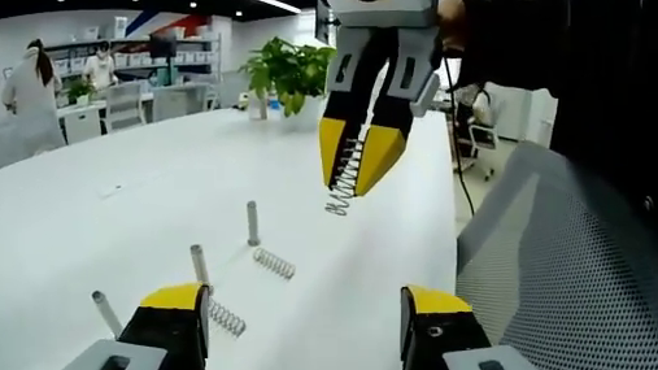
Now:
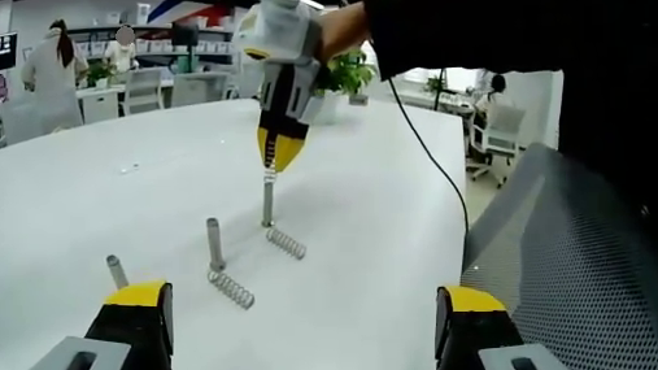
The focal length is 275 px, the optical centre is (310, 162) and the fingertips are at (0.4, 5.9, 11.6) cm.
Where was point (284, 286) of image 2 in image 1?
[275, 309]
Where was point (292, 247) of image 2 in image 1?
[281, 266]
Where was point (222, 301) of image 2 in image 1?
[212, 328]
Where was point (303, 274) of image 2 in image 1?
[293, 295]
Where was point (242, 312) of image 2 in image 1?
[233, 339]
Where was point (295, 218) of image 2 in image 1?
[281, 236]
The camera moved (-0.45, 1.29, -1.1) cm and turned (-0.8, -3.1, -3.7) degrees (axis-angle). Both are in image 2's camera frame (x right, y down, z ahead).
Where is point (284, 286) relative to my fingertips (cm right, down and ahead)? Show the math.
Same point in image 1: (275, 309)
Lens distortion: too large to triangulate
Depth by eye ≈ 24.9 cm
Right of the camera ≈ -2.5 cm
Down from the camera ≈ 12.1 cm
Offset = (right, down, depth) - fingertips = (-2.5, 12.1, 24.9) - (0.4, 5.9, 11.6) = (-2.9, 6.2, 13.3) cm
Between the fingers? no
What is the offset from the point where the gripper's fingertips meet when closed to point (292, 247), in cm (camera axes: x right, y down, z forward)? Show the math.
Same point in image 1: (281, 266)
Lens distortion: too large to triangulate
Depth by eye ≈ 30.3 cm
Right of the camera ≈ -2.0 cm
Down from the camera ≈ 9.7 cm
Offset = (right, down, depth) - fingertips = (-2.0, 9.7, 30.3) - (0.4, 5.9, 11.6) = (-2.4, 3.8, 18.7) cm
Between the fingers? no
